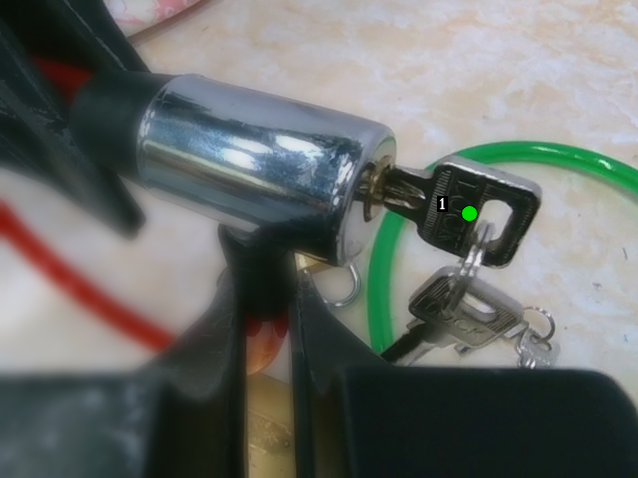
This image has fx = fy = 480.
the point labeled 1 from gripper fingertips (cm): 9
